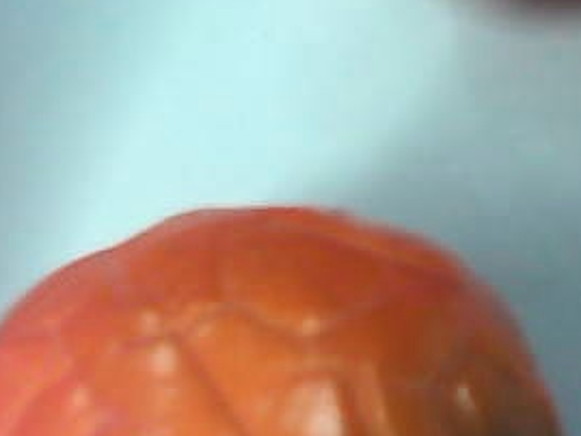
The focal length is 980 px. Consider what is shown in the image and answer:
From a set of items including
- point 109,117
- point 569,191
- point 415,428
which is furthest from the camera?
point 109,117

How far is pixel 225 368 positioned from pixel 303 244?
0.019 m

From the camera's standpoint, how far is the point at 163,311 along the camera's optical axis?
0.099 meters

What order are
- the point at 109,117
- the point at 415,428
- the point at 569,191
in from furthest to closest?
the point at 109,117
the point at 569,191
the point at 415,428

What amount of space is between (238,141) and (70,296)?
0.279 ft

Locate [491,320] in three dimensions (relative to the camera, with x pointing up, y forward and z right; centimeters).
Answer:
(-1.2, 11.3, 2.3)

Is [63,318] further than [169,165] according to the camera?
No

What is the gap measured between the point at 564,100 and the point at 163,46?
0.083 meters

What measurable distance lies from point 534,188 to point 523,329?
0.024 metres

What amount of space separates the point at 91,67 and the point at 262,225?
11.2 cm

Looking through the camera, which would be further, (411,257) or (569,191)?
(569,191)

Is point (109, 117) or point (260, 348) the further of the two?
point (109, 117)

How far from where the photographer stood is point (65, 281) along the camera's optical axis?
0.111m

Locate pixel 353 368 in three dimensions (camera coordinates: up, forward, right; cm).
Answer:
(-1.4, 9.4, 0.6)

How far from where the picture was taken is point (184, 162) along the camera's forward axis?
0.191m

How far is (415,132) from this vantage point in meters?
0.174

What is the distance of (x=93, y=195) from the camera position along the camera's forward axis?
0.195 m

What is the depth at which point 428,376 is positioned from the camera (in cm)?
9.7

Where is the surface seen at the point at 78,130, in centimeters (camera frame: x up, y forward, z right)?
(1.8, 20.3, -4.4)

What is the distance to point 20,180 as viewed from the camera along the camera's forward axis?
204 millimetres

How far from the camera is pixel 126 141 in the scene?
0.649 feet

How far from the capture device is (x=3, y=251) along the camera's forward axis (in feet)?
0.650
